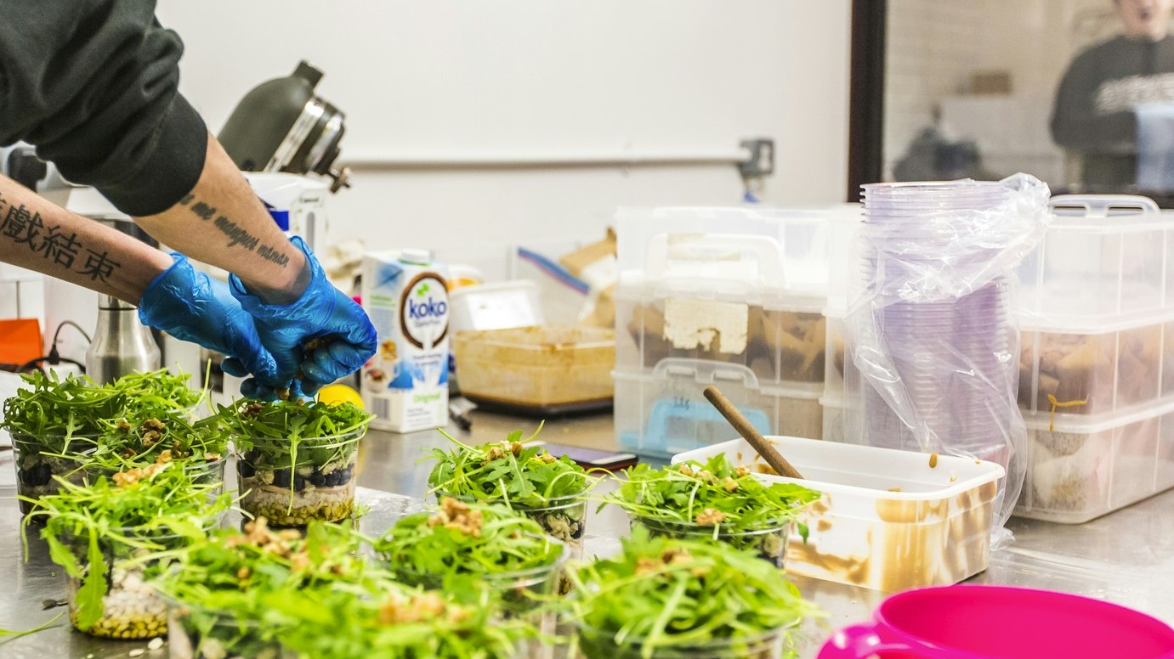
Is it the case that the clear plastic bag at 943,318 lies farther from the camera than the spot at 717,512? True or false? true
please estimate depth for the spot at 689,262 186 cm
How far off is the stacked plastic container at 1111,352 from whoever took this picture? 161 cm
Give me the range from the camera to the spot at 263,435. 146 cm
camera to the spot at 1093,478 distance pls 163 cm
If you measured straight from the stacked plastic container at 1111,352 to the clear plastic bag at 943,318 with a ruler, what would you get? 19 cm
